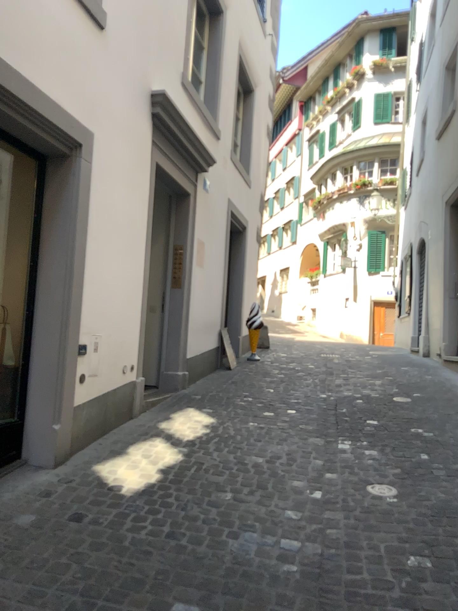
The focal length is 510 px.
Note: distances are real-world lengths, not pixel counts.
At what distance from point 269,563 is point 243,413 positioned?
251cm

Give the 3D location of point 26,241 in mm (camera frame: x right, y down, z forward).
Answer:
(-1443, -444, 3594)

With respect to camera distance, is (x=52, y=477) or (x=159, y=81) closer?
(x=52, y=477)

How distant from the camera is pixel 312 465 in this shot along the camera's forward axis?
139 inches

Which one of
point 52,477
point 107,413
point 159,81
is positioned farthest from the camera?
point 159,81

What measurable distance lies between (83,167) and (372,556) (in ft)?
9.39

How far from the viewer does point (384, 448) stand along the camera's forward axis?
388 cm

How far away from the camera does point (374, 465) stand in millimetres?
3557

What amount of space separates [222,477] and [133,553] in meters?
1.01

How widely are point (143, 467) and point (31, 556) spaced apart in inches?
43.5

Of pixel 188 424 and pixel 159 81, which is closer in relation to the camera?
pixel 188 424

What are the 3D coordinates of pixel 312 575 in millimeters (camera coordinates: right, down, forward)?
(364, 1198, 2240)

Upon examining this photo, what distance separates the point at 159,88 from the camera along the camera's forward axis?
4.70m

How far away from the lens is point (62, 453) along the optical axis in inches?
133

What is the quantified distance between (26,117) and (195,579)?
2.58 m

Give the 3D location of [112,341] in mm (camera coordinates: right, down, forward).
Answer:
(-950, 303, 4090)

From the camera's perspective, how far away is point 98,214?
12.1ft

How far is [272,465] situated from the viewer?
3506 mm

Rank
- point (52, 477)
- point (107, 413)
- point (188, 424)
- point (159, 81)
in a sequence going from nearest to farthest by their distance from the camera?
point (52, 477) < point (107, 413) < point (188, 424) < point (159, 81)

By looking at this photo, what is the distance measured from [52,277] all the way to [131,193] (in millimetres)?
1267

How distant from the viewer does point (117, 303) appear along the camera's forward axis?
4.16m

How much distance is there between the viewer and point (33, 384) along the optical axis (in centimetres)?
334

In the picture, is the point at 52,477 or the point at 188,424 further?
the point at 188,424
